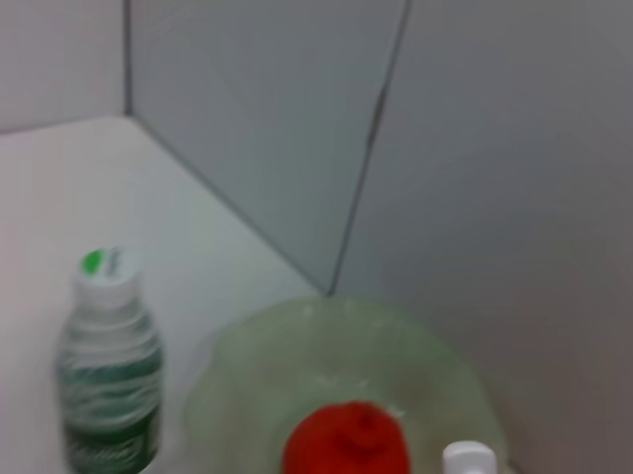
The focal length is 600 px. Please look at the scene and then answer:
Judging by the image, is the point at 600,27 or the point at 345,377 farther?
the point at 345,377

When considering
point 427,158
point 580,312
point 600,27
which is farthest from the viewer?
point 427,158

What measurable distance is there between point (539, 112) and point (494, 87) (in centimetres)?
3.4

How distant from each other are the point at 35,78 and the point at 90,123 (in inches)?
3.29

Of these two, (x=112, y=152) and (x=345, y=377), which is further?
(x=112, y=152)

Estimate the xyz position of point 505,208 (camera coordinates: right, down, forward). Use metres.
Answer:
(0.121, -0.020, 0.399)

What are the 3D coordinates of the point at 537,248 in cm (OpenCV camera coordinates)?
(13.9, 0.6, 39.1)

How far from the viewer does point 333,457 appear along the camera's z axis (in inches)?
14.95

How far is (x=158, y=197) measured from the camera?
65.6 centimetres

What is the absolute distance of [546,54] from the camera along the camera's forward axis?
0.35 m

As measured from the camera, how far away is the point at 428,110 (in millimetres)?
420

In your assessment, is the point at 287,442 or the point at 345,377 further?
the point at 345,377

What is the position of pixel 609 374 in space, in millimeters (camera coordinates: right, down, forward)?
(180, 86, 380)

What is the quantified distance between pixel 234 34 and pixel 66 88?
0.27 metres

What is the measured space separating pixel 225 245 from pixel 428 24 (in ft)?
1.01

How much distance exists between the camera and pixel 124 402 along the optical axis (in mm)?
333

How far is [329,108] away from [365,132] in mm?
43

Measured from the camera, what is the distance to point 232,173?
640 millimetres

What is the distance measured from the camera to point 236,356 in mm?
437

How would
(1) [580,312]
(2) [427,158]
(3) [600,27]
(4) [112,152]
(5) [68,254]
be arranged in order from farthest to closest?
1. (4) [112,152]
2. (5) [68,254]
3. (2) [427,158]
4. (1) [580,312]
5. (3) [600,27]

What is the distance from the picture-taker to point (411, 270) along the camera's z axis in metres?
0.48

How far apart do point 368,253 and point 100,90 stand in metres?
0.43

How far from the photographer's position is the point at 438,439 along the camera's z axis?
0.44 meters
